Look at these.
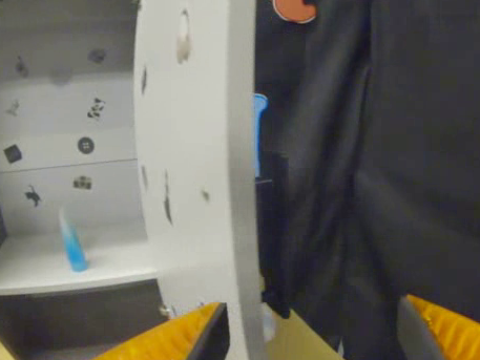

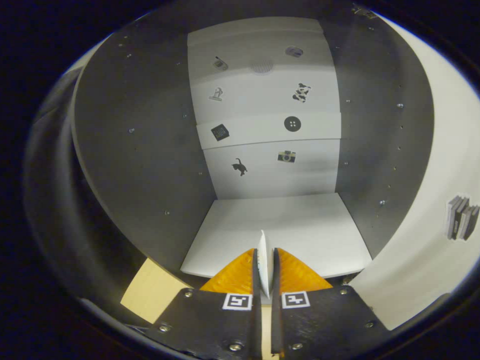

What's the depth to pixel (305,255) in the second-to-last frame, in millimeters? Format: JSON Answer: {"result_mm": 1219}
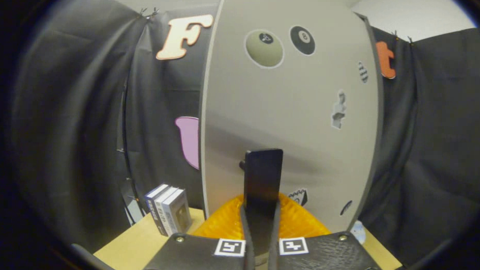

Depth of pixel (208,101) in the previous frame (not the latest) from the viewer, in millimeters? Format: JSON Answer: {"result_mm": 366}
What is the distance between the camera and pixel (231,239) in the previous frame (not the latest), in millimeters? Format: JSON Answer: {"result_mm": 309}
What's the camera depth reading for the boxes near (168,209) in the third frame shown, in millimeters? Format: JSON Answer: {"result_mm": 500}
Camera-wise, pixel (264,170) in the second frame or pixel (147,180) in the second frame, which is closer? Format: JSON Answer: {"result": "pixel (147,180) in the second frame"}
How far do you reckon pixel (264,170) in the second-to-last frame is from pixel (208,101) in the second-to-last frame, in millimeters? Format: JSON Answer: {"result_mm": 253}
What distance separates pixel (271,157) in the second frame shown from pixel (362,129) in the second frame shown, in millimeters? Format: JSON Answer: {"result_mm": 232}
